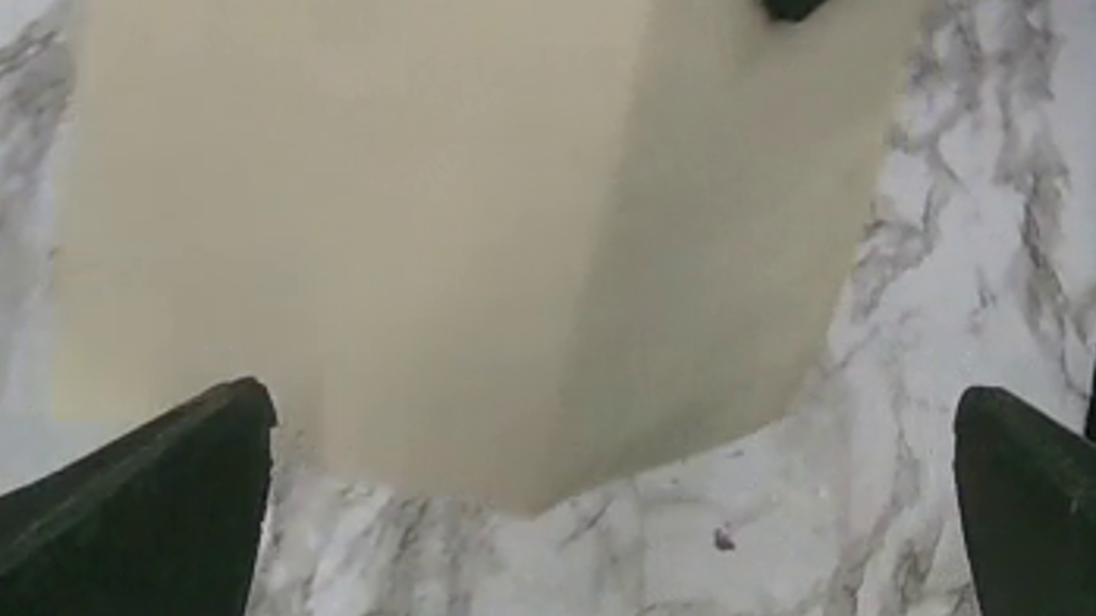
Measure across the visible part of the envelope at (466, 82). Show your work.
True size ≈ 12.3 cm
Opposite edges: (89, 1), (874, 171)
Size in pixels = √((874 - 89)² + (171 - 1)²) = 803 px
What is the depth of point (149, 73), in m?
0.166
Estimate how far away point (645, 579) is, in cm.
47.0
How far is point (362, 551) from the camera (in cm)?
44.5
